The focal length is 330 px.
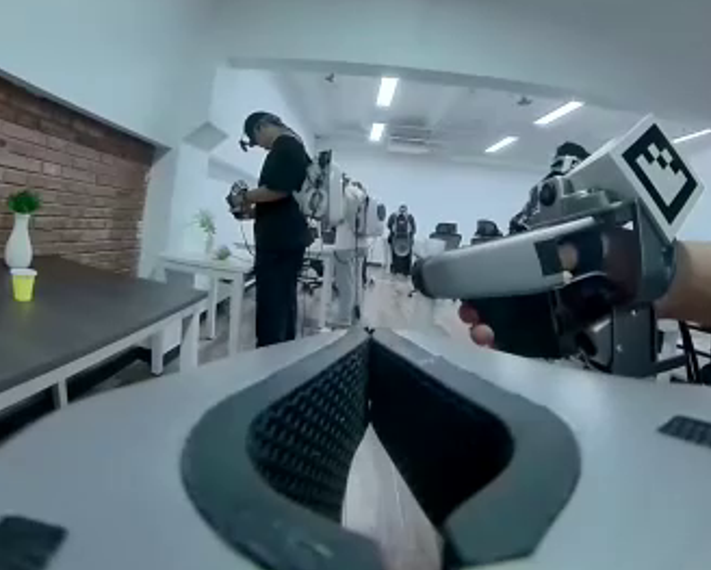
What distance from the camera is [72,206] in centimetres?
131.1

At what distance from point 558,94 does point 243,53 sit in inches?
91.64

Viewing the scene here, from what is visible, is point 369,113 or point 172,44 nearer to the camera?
point 172,44

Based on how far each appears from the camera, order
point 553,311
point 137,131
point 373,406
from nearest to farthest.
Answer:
point 373,406 < point 553,311 < point 137,131

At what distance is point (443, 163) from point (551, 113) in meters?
1.762

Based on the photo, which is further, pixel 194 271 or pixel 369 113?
pixel 369 113

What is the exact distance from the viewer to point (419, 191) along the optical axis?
4.665 m

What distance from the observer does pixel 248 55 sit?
1.792 meters

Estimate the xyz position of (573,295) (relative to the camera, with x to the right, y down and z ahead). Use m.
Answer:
(0.144, 0.015, 0.200)

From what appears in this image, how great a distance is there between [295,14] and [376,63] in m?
0.713

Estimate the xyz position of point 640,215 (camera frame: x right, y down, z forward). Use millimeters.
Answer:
(159, -27, 146)

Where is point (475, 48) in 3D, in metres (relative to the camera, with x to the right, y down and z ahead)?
(0.840, -1.561, 1.739)

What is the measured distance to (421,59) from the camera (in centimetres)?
177.1

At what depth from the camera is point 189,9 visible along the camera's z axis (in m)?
1.514

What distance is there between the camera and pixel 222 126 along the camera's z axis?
202.6 centimetres

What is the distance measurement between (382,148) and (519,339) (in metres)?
4.829

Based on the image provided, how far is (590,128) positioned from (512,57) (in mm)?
3217

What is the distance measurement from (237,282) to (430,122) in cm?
388.6

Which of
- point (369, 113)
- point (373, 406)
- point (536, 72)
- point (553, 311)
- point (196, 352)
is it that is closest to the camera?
point (373, 406)

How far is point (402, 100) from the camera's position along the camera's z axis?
395.3cm

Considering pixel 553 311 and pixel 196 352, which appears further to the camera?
pixel 196 352

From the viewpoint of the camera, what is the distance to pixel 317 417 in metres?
0.092

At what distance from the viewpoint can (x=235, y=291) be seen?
73.53 inches
